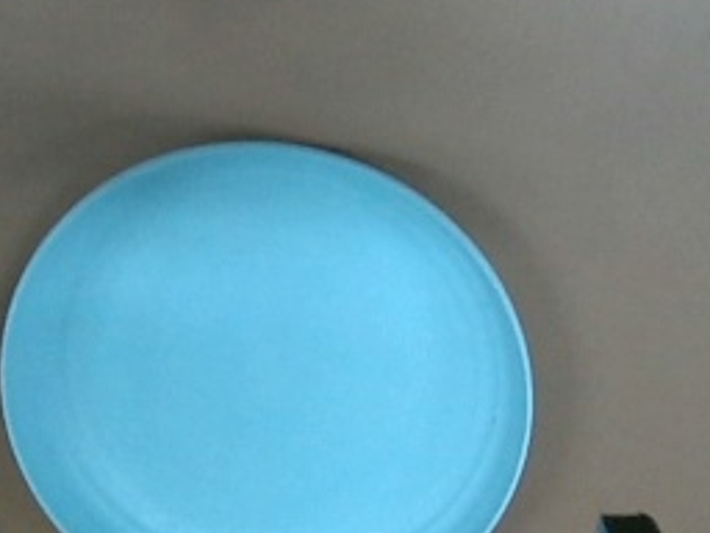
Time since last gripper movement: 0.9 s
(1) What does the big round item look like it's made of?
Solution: Possibly plastic or ceramic
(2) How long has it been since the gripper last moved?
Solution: The gripper last moved 0.9 seconds ago.
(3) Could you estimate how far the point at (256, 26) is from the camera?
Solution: roughly 385mm
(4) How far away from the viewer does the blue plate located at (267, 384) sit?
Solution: roughly 432mm
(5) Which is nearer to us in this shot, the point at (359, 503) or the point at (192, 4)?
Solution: the point at (192, 4)
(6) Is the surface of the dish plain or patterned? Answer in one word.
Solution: Plain
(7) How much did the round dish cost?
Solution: Can't tell from the photo
